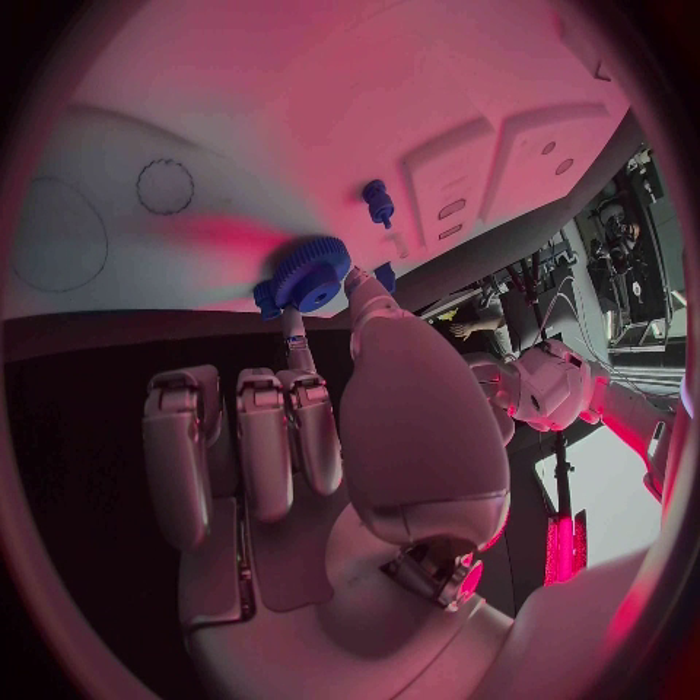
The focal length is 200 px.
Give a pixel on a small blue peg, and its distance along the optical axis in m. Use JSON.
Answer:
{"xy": [379, 201], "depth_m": 0.091}

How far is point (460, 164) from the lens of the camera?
79 millimetres

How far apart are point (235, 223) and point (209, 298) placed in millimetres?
66

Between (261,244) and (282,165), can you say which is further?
(261,244)

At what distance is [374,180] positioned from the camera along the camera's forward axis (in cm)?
8.9

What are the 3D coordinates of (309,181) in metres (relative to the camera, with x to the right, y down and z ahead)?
(-0.016, -0.062, 0.078)

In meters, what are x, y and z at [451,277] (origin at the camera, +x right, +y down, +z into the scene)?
(0.221, -0.120, 0.363)

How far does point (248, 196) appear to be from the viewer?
0.232 ft

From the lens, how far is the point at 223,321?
0.179 metres

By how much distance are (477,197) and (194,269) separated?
19.9cm

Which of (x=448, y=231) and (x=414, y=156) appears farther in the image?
(x=448, y=231)

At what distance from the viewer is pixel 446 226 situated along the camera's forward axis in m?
0.142

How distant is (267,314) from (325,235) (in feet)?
0.218

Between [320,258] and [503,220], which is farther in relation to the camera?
[503,220]

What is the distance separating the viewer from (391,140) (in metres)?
0.068

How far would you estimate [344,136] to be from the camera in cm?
6.2

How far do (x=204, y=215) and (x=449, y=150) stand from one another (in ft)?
0.390

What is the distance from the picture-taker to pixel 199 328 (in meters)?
0.165
